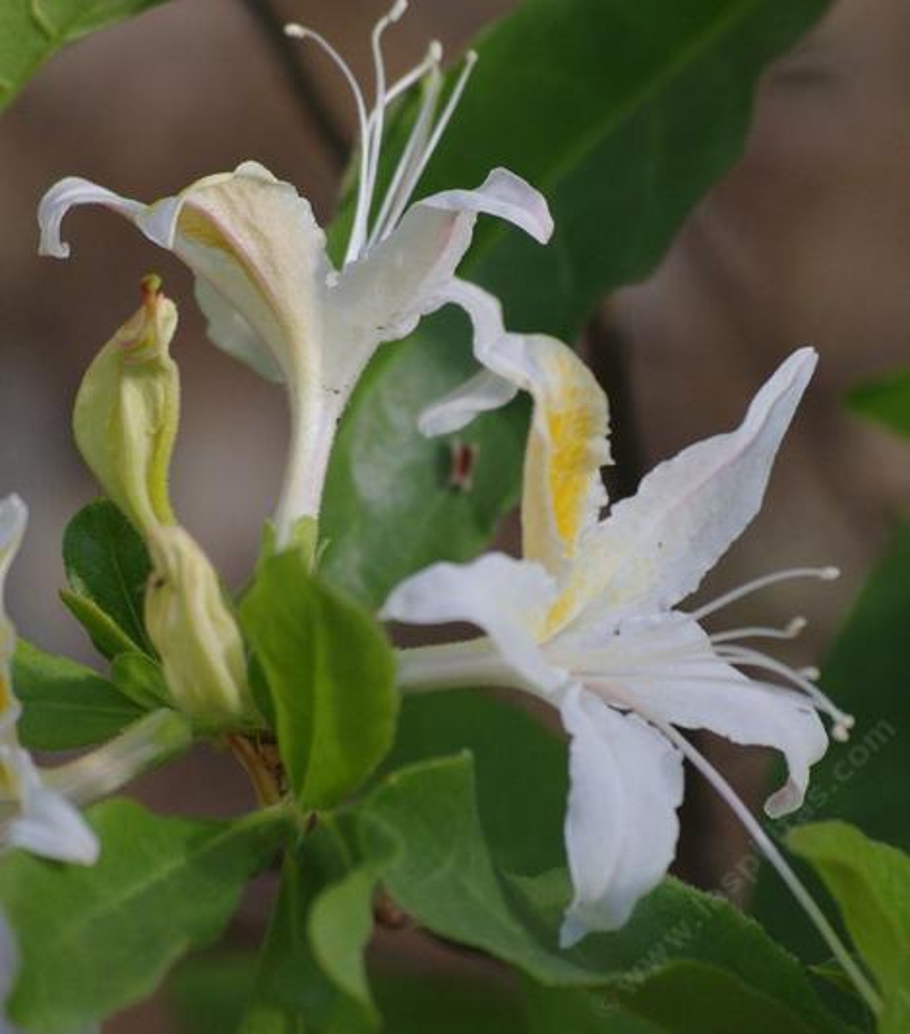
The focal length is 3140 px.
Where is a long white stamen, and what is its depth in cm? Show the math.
Pixel: (779, 866)
Opposite edges: (643, 715), (879, 1013)
Size in pixels = √((879 - 643)² + (1013 - 715)²) = 380 px
Physical size ≈ 3.1 cm
Distance = focal length · physical size / size in pixels = 3140 · 3.1 / 380 = 25.6 cm
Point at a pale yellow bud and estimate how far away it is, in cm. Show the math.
Pixel: (134, 411)
Opposite edges: (130, 519), (146, 277)
Size in pixels = √((146 - 130)² + (519 - 277)²) = 243 px
Physical size ≈ 2.0 cm
Distance = focal length · physical size / size in pixels = 3140 · 2.0 / 243 = 25.8 cm
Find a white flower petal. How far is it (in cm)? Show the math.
Pixel: (229, 252)
Opposite edges: (66, 179), (318, 303)
Size in pixels = √((318 - 66)² + (303 - 179)²) = 281 px
Physical size ≈ 2.4 cm
Distance = focal length · physical size / size in pixels = 3140 · 2.4 / 281 = 26.8 cm
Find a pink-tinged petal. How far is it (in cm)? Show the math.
Pixel: (701, 694)
Opposite edges: (568, 632), (819, 758)
Size in pixels = √((819 - 568)² + (758 - 632)²) = 281 px
Physical size ≈ 2.4 cm
Distance = focal length · physical size / size in pixels = 3140 · 2.4 / 281 = 26.8 cm
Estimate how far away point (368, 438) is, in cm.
33.7
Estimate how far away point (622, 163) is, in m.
0.350
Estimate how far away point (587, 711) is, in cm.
25.4
